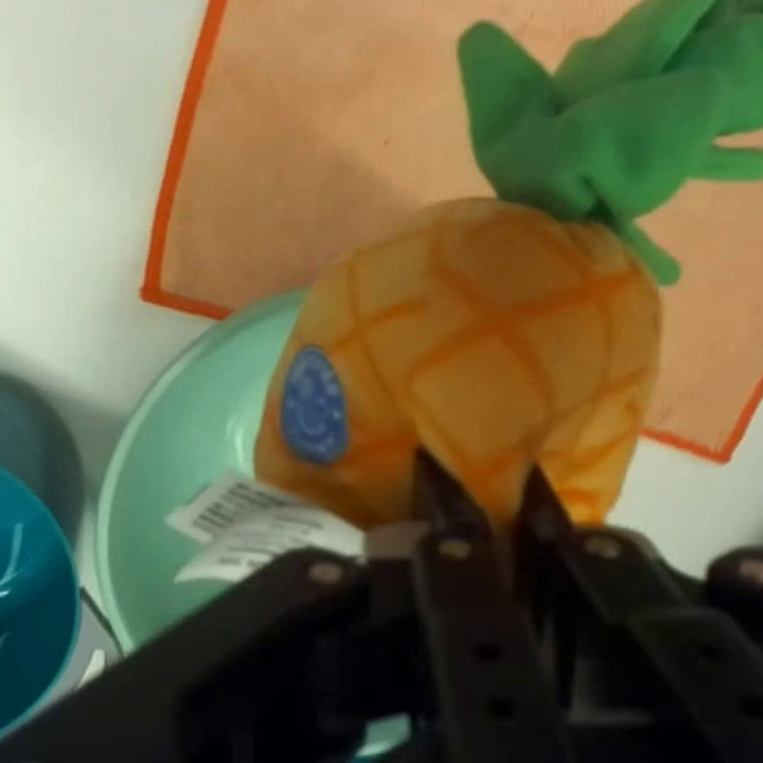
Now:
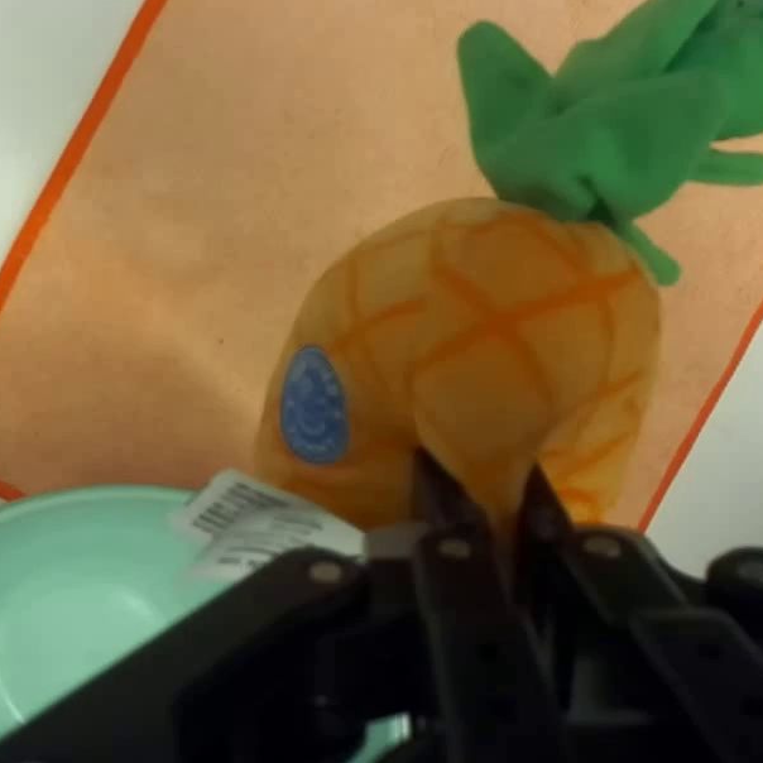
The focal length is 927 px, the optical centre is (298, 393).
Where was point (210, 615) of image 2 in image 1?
on the gripper
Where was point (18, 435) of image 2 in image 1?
[220, 261]
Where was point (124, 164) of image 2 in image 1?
out of view
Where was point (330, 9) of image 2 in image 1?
out of view
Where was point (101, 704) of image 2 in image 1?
on the gripper
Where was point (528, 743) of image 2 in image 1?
on the gripper
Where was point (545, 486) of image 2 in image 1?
on the gripper
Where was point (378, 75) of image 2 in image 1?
out of view
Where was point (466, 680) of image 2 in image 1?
on the gripper
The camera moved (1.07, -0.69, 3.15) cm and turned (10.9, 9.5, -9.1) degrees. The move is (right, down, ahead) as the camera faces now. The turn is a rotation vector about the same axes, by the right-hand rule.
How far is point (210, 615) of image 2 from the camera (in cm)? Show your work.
Match in image 1: it moves with the camera, so can't triangulate
Estimated depth ≈ 11.2 cm
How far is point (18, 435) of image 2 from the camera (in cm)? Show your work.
Match in image 1: (220, 261)
Lens distortion: small
Corrected for the turn = (220, 261) rotated by (-10.9, -9.5, 9.1) degrees = (72, 414)
Disparity in x = 72 - 18 = 54 px
Pixels from centre = 72 - 298 = -226 px
Depth = (focal length × move right - pixels from centre × move ahead) / disparity = (927 × 1.07 - (-226) × 3.15) / 54 = (991.89 - (-711.9)) / 54 = 1703.79 / 54 = 31.6 cm
